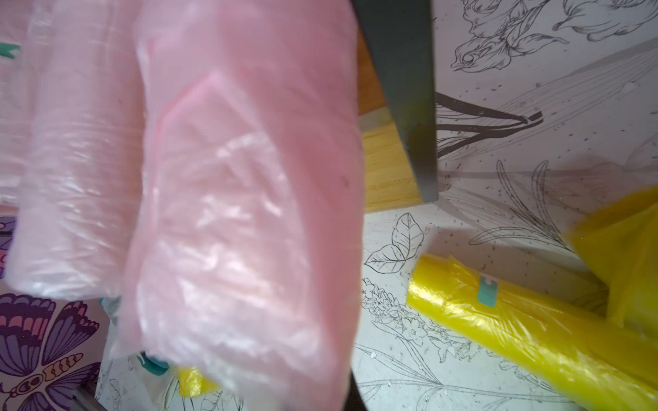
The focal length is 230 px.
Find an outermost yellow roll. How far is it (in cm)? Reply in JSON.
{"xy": [593, 358], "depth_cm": 12.9}
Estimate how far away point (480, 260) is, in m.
0.20
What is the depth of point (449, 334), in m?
0.20
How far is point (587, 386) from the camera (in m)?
0.13
